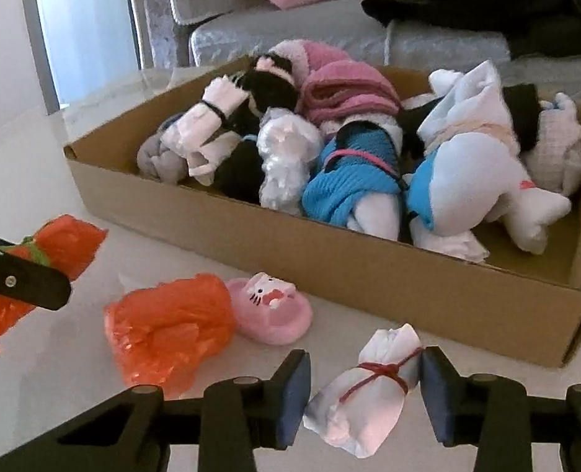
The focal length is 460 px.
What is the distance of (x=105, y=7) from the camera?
6.486 ft

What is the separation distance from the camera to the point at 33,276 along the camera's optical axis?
6.82 inches

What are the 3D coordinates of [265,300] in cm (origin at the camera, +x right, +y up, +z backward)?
(-1.1, -2.7, -19.5)

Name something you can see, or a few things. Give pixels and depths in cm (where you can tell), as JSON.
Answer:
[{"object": "pink Hello Kitty slipper", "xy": [273, 309], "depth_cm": 19.3}, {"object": "red band", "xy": [385, 369]}]

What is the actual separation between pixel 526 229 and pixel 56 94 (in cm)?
173.8

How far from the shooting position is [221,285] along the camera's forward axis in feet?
0.640

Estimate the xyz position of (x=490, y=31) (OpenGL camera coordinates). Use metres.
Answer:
(0.483, 0.526, -1.002)

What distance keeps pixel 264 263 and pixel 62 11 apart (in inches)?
99.65

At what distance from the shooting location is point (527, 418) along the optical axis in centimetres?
7.0

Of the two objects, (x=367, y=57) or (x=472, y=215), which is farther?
(x=367, y=57)

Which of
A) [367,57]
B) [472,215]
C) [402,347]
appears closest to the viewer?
[402,347]

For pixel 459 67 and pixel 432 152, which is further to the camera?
pixel 459 67

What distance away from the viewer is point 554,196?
20.9cm

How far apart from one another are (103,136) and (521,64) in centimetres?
96.6

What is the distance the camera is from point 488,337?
0.175m

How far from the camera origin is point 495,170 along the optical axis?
0.648ft

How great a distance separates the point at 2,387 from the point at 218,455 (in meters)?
0.195

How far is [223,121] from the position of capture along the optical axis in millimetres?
300
